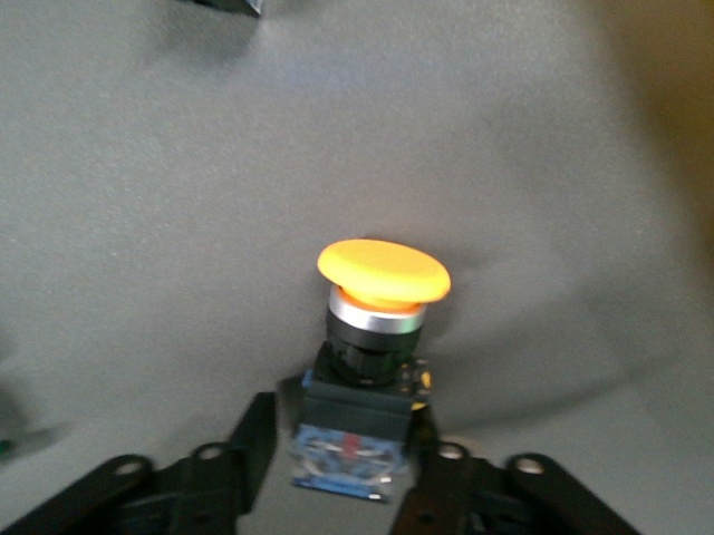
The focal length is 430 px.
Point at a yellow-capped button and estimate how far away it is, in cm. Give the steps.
Pixel: (387, 275)
Endpoints: (318, 266), (449, 285)
Apparent size = sqrt((449 - 318)^2 + (285 - 266)^2) = 132 px
Real size ≈ 3.9 cm
Distance = focal length * real size / apparent size = 430 * 3.9 / 132 = 12.7 cm
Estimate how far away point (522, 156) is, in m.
0.14
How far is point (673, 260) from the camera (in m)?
0.14
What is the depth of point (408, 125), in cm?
13.7
